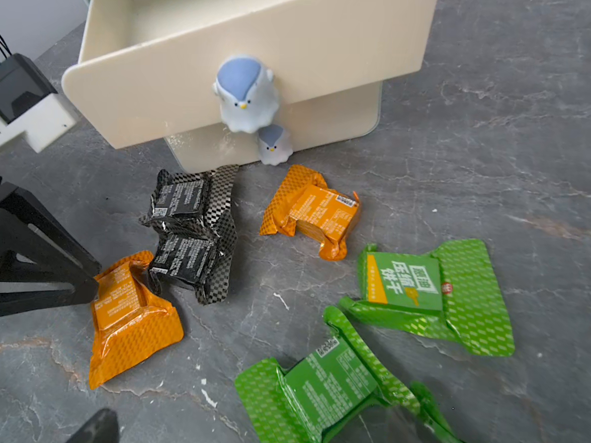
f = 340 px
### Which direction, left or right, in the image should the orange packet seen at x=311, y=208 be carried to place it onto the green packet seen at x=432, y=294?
right

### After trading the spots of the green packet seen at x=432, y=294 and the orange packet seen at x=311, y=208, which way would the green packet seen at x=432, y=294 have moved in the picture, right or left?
left

